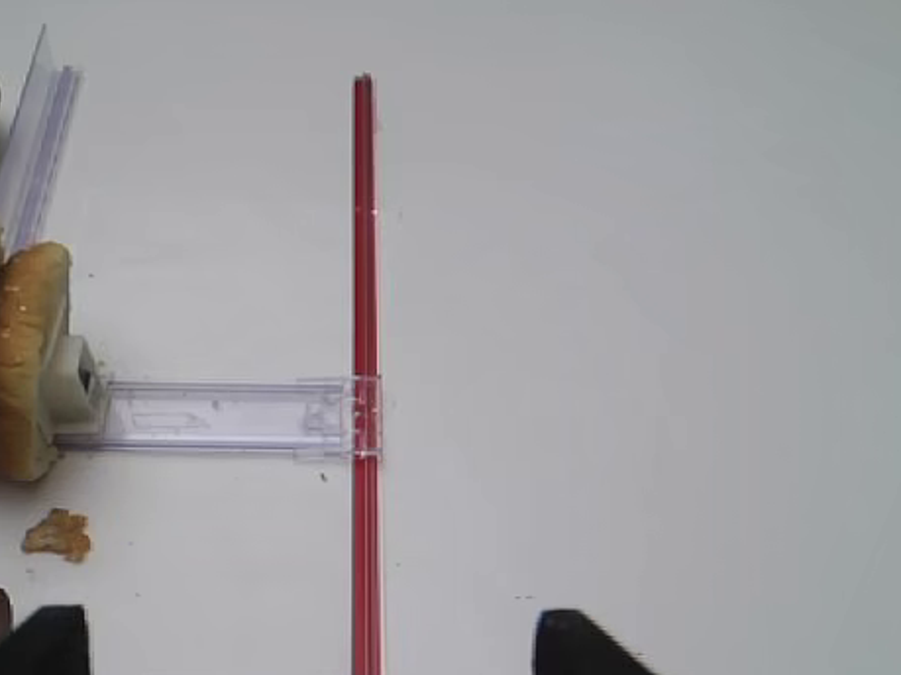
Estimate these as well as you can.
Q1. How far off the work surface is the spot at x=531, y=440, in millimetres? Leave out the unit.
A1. 0

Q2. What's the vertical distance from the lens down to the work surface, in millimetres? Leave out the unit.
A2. 331

